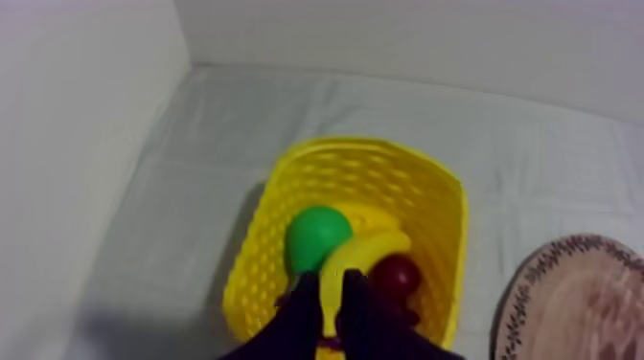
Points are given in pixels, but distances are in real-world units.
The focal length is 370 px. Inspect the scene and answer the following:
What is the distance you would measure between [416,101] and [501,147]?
0.151 meters

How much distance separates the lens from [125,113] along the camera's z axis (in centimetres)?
48.2

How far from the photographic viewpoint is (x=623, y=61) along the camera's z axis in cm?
44.6

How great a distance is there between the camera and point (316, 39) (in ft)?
1.870

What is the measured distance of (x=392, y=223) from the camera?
1.436 ft

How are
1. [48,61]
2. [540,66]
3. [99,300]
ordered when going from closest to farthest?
[48,61] → [99,300] → [540,66]

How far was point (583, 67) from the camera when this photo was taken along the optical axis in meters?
0.486

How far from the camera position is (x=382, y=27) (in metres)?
0.529

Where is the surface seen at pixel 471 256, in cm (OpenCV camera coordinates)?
(18.3, 8.9, 42.3)

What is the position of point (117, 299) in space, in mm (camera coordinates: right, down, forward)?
(-264, 150, 409)

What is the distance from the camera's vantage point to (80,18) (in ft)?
1.151

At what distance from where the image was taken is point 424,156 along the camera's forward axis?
1.209ft

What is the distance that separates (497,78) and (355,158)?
333 millimetres

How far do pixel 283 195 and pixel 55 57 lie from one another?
1.024 feet

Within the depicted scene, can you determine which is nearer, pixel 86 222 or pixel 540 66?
pixel 86 222

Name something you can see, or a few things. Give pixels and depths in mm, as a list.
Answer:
- green fruit [317, 238]: 379 mm
- small red fruit [397, 275]: 363 mm
- basket [437, 220]: 382 mm
- banana [362, 255]: 358 mm

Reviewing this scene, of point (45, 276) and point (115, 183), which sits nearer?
point (45, 276)

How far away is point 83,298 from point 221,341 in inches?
8.32
